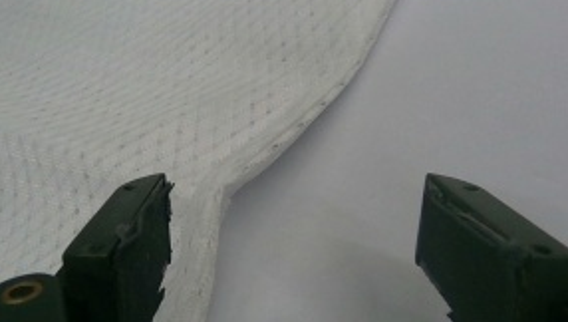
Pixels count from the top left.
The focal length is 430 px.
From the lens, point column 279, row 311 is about 131mm away.
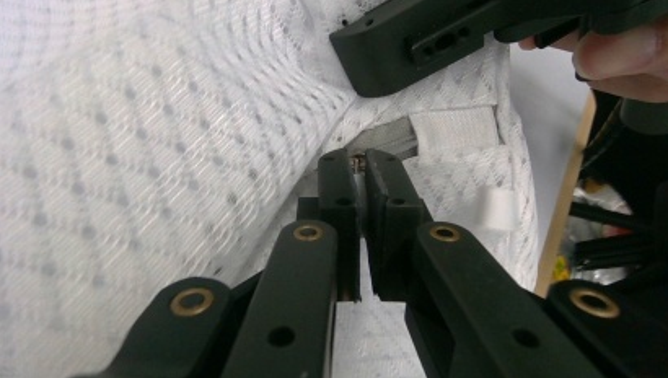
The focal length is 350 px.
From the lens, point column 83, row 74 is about 102mm away.
